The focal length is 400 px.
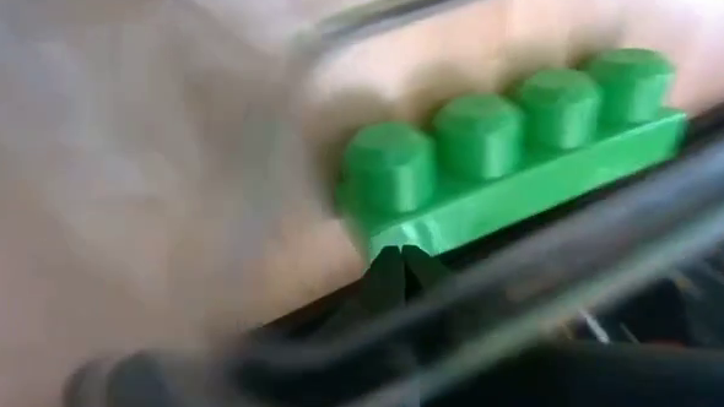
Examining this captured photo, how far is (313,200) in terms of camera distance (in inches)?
5.35

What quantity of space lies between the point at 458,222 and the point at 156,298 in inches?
4.12

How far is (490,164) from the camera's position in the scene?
0.12 m

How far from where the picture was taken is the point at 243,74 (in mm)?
102

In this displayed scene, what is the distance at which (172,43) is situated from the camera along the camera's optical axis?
0.09 meters

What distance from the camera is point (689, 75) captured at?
0.589ft

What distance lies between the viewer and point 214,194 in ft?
0.39

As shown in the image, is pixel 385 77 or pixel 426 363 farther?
pixel 385 77

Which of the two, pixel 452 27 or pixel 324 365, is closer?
pixel 324 365

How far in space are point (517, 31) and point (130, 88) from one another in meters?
0.11

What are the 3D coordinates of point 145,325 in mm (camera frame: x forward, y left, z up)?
(139, 77, -43)

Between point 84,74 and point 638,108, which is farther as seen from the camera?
point 638,108

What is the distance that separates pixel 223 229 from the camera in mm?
128

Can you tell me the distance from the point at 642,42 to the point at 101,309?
0.722 ft

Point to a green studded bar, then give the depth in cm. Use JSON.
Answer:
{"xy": [507, 156], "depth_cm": 12.7}

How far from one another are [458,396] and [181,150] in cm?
9.0

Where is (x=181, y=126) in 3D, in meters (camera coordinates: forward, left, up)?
(0.103, 0.047, 0.020)

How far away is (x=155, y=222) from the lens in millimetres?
117
